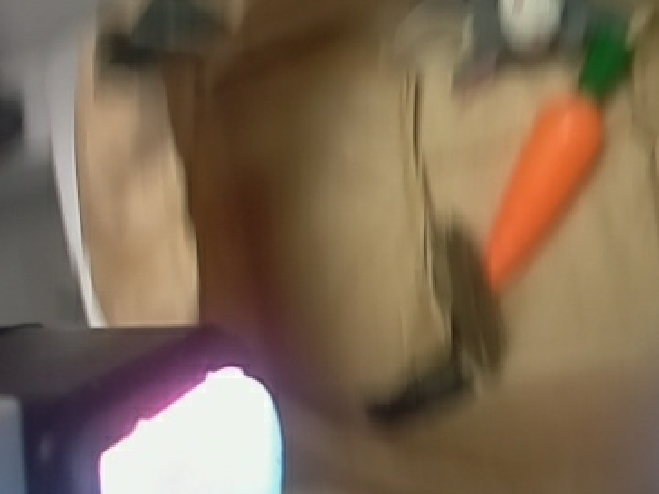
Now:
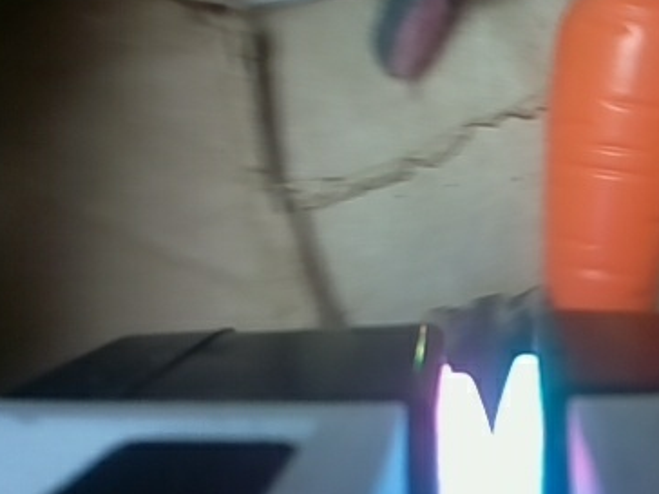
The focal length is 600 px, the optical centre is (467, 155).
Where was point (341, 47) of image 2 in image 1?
[453, 88]
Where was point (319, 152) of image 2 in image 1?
[436, 137]
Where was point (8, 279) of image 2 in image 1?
[273, 172]
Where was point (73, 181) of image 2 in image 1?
[314, 130]
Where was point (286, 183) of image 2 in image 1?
[419, 149]
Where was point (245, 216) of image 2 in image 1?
[397, 161]
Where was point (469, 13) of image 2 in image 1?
[516, 83]
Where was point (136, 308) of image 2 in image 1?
[339, 195]
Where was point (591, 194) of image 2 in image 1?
[555, 179]
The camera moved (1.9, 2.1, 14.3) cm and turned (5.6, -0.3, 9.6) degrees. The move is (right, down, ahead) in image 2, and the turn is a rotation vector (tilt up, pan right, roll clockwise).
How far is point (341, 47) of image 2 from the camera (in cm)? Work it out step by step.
Match in image 1: (453, 88)
Lens distortion: small
Without the rotation = (453, 88) rotated by (-5.6, 0.3, -9.6) degrees = (450, 150)
Disparity in x = 450 - 341 = 109 px
Pixels from centre = 450 - 467 = -17 px
Depth = (focal length · move right - pixels from centre · move ahead) / disparity = (600 · 1.9 - (-17) · 14.3) / 109 = (1140 - (-243.1)) / 109 = 1383.1 / 109 = 12.7 cm
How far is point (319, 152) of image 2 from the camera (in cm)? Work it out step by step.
Match in image 1: (436, 137)
Lens distortion: small
Without the rotation = (436, 137) rotated by (-5.6, 0.3, -9.6) degrees = (441, 201)
Disparity in x = 441 - 319 = 122 px
Pixels from centre = 441 - 467 = -26 px
Depth = (focal length · move right - pixels from centre · move ahead) / disparity = (600 · 1.9 - (-26) · 14.3) / 122 = (1140 - (-371.8)) / 122 = 1511.8 / 122 = 12.4 cm
